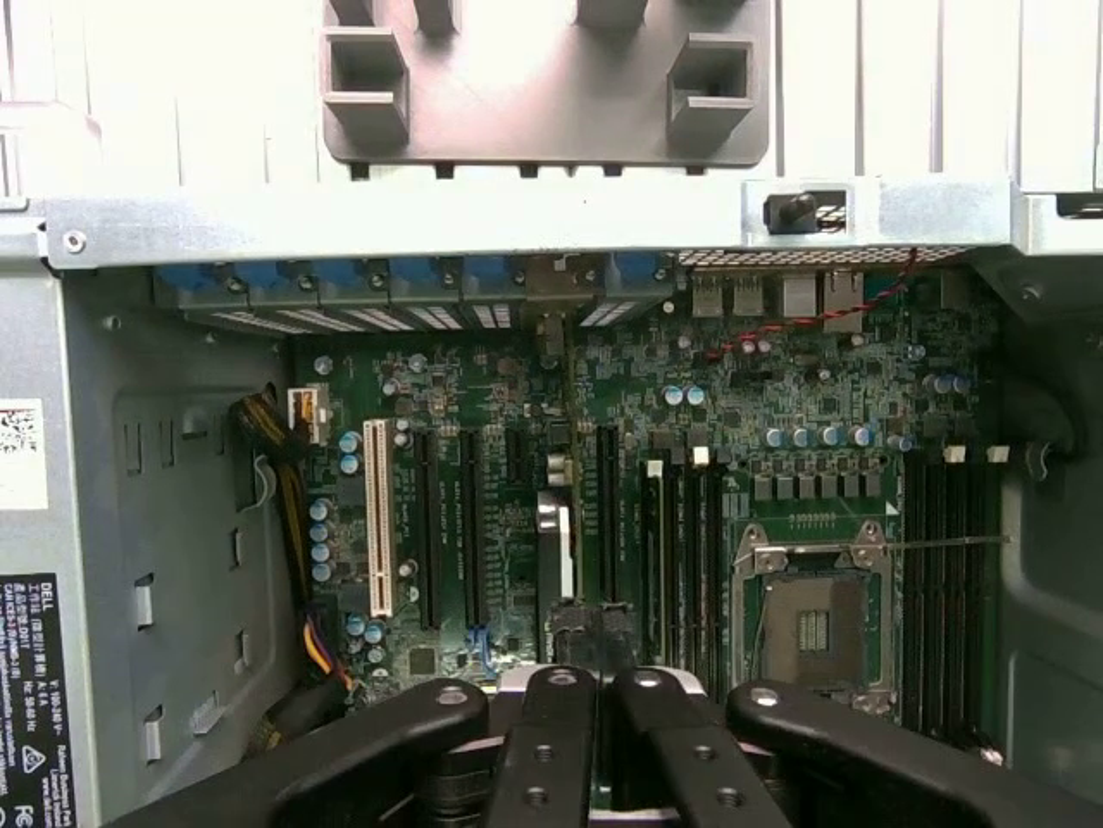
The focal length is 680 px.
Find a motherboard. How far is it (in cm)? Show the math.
Pixel: (691, 466)
Endpoints: (311, 504), (968, 499)
Span in pixels = sqrt((968 - 311)^2 + (504 - 499)^2) = 657 px
Real span ≈ 29.9 cm
Distance = focal length * real span / span in pixels = 680 * 29.9 / 657 = 30.9 cm
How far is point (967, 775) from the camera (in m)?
0.082
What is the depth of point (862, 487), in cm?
30.9
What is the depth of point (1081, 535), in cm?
27.8
